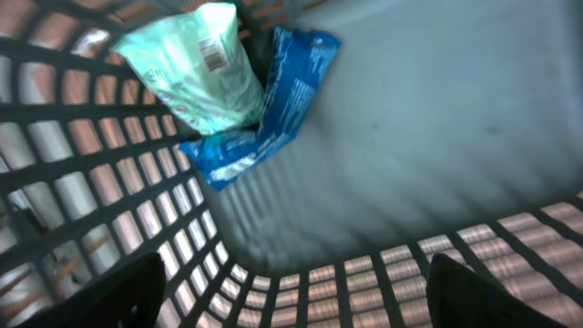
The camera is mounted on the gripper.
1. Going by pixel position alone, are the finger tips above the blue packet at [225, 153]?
No
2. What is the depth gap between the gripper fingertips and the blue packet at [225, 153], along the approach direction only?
6.3 in
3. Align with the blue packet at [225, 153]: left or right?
Left
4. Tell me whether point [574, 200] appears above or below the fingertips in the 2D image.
Above
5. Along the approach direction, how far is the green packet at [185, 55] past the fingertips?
5.5 in
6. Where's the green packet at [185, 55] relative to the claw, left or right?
Left
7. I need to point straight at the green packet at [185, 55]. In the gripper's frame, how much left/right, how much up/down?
Left 2.8 in; up 2.0 in
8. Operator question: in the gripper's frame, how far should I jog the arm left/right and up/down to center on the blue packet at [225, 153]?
Left 2.2 in; down 1.2 in
